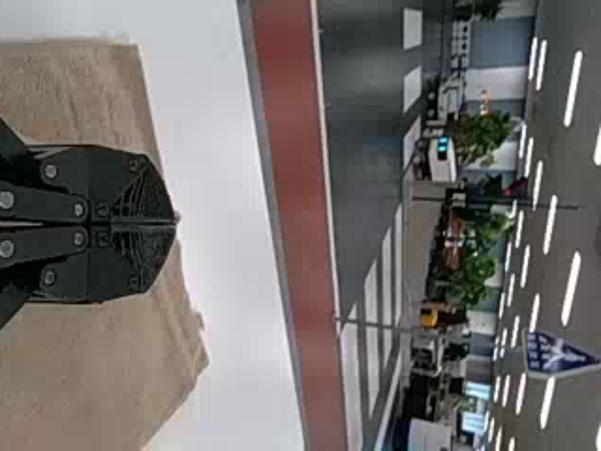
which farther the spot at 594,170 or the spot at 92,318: The spot at 594,170.
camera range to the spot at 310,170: 2.94 metres.
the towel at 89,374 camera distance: 0.31 metres.
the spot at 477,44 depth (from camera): 12.67 metres.
